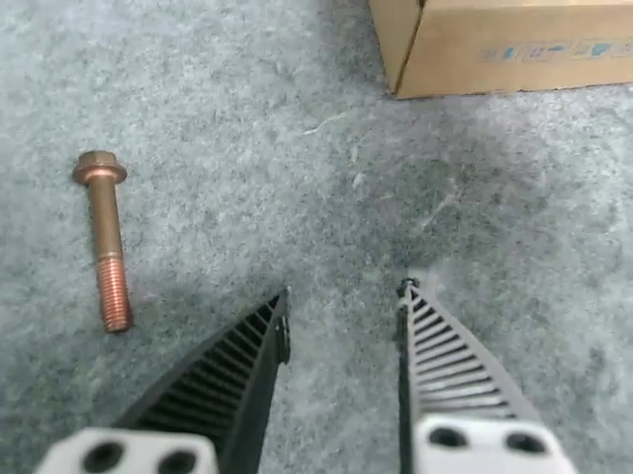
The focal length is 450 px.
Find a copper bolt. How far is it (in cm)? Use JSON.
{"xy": [97, 170], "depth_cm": 18.3}
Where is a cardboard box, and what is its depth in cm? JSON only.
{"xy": [442, 46], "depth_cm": 19.1}
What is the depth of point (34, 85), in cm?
21.3
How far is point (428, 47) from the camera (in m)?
0.191
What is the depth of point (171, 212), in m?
0.189
